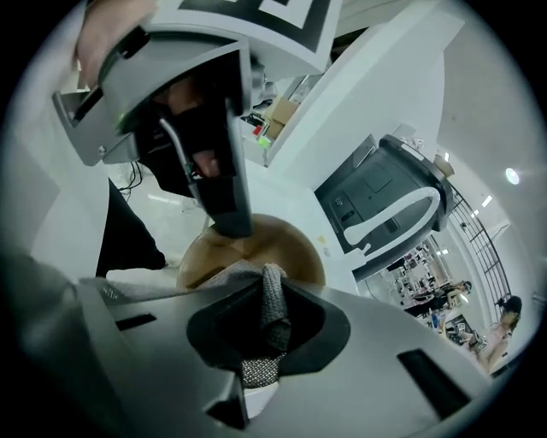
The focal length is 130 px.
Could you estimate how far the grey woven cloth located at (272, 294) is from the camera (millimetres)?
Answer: 85 mm
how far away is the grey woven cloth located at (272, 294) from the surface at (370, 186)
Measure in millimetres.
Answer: 744 mm
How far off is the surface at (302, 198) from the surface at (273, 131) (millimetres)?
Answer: 1204 mm
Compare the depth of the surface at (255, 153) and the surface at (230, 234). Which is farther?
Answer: the surface at (255, 153)
